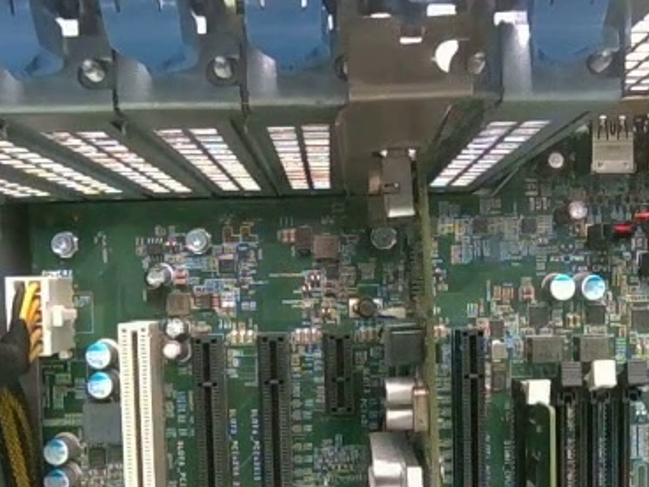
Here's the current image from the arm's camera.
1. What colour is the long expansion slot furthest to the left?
White or cream
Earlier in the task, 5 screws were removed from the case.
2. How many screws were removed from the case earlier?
5 screws
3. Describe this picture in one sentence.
It shows the inside of a computer, with a circuit board full of slots and small parts below a row of metal slot brackets.
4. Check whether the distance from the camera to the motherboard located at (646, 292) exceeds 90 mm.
Yes
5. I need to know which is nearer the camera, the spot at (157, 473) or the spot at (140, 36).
The spot at (140, 36)
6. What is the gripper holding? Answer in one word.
Nothing
